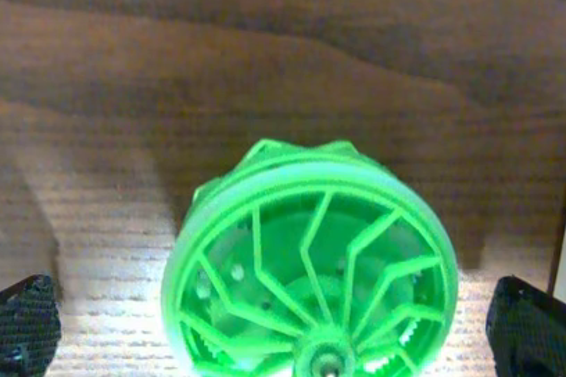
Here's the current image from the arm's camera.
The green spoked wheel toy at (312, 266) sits 0.022 m from the gripper's fingertips.
